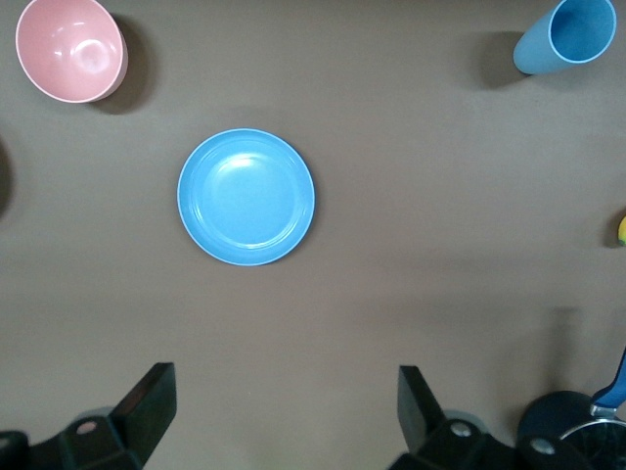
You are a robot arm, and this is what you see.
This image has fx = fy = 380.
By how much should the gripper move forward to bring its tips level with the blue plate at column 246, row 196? about 0.413 m
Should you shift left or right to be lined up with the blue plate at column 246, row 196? left
